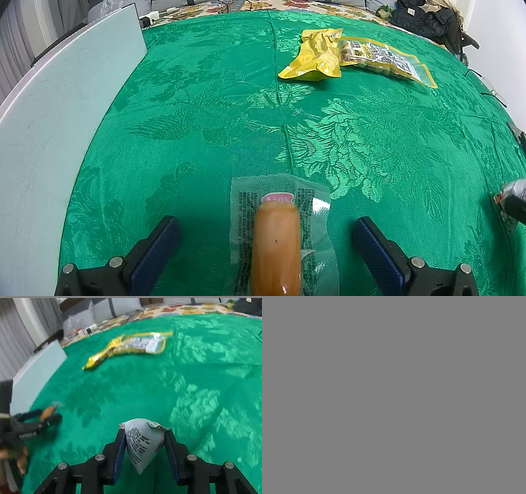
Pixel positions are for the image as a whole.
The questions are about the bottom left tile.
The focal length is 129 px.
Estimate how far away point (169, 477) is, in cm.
11.2
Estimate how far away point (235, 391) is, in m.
0.151
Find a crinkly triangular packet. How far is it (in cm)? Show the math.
Position in the image: (143, 443)
Endpoints: (124, 430), (157, 453)
Size in pixels = sqrt((157 - 124)**2 + (453 - 430)**2) = 40 px
Physical size ~ 3.5 cm
Distance = focal length * physical size / size in pixels = 129 * 3.5 / 40 = 11.3 cm
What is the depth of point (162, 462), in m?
0.125
